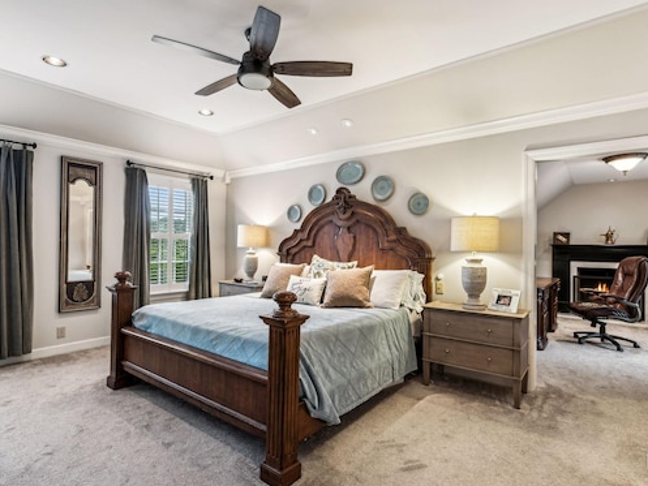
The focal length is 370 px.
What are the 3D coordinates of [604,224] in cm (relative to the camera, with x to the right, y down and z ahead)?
(509, -32, 698)

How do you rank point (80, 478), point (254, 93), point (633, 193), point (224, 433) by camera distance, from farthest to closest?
point (633, 193) → point (254, 93) → point (224, 433) → point (80, 478)

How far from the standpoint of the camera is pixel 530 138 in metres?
3.44

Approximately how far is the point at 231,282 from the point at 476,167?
3.31m

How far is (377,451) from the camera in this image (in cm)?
230

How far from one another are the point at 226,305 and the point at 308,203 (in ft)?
6.64

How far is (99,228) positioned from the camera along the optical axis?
443 cm

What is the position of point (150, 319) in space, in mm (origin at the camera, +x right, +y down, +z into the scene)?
(-1461, 649, 3060)

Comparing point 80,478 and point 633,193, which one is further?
point 633,193

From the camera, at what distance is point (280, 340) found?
2.00m

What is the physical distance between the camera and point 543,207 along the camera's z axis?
24.6ft

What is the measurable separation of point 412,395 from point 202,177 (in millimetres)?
4150

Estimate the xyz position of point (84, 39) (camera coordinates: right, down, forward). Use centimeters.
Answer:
(-181, -153, 278)

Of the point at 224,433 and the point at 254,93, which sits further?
the point at 254,93

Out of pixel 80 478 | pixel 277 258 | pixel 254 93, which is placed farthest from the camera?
pixel 277 258

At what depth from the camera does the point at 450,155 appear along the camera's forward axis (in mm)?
3884

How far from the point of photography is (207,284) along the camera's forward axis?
218 inches

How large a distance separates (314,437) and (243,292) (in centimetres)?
266

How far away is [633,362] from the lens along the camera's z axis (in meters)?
4.31

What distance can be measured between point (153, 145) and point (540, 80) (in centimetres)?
432

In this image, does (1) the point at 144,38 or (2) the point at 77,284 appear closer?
(1) the point at 144,38

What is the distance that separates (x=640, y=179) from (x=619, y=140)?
479 centimetres

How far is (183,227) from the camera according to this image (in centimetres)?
541
